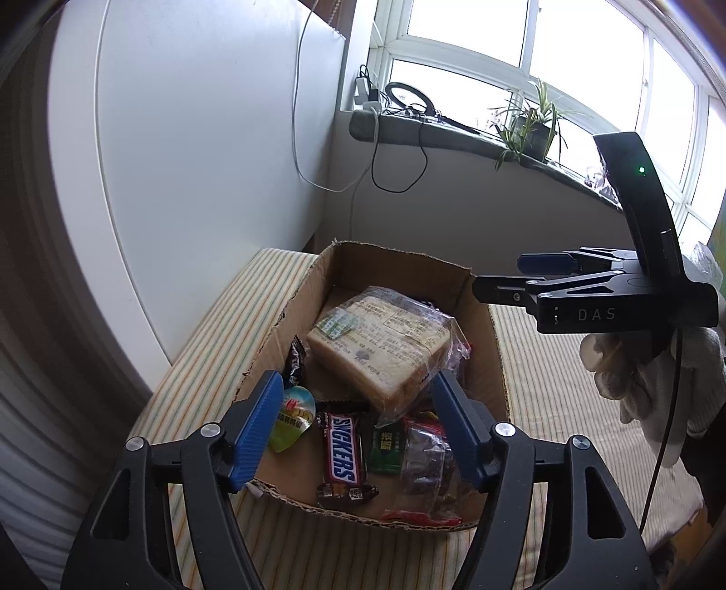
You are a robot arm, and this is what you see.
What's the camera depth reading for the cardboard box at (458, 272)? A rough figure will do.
12 inches
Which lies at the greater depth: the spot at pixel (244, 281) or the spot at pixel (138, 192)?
The spot at pixel (244, 281)
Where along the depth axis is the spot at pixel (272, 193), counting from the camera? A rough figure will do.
16 inches
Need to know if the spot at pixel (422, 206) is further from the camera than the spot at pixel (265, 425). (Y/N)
Y
